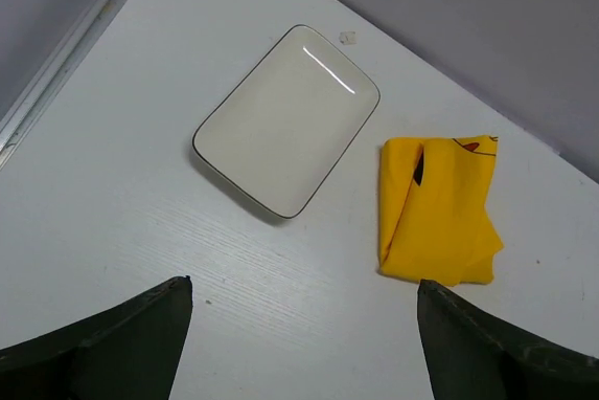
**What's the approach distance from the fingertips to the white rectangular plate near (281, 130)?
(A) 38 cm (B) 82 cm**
(A) 38 cm

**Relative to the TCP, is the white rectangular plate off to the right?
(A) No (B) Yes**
(A) No

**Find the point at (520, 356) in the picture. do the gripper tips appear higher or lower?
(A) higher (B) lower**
(A) higher

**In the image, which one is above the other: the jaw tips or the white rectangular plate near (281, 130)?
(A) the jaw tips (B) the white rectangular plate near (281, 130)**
(B) the white rectangular plate near (281, 130)

